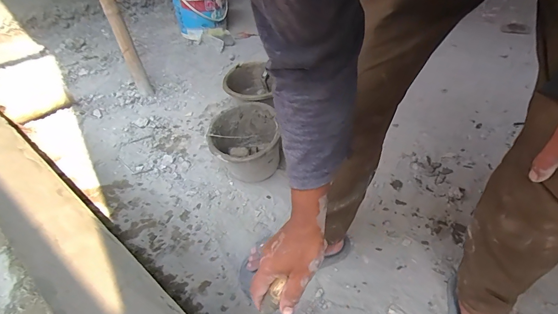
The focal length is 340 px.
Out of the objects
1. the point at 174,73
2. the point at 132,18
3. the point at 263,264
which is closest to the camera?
the point at 263,264

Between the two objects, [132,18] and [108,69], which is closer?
[108,69]

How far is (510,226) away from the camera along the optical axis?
53.8 centimetres

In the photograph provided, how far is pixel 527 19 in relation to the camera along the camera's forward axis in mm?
1857

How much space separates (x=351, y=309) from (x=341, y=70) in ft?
1.815

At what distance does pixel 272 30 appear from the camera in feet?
1.150

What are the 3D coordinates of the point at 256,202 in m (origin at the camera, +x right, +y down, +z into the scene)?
(-0.065, 0.130, 0.960)

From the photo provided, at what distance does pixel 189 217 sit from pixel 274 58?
675mm

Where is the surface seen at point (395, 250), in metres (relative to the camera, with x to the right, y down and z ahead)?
(0.287, 0.232, 0.833)

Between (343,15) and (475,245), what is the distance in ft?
1.659

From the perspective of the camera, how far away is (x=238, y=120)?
43.12 inches

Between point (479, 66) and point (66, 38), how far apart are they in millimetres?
2121

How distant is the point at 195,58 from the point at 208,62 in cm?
7.4

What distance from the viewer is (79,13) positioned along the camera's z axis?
79.24 inches

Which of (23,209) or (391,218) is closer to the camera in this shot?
(23,209)

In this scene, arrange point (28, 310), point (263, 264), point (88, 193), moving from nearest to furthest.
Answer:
point (263, 264) → point (28, 310) → point (88, 193)

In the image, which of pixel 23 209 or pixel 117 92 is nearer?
pixel 23 209

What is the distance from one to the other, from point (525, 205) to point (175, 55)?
1.687 meters

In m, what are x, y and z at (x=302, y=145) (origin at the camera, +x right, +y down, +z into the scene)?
(0.028, -0.013, 0.398)

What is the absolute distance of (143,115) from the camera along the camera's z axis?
1299 millimetres

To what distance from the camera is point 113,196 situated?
0.969 meters

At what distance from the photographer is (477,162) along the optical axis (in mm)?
1047

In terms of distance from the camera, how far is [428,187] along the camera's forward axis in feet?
3.225
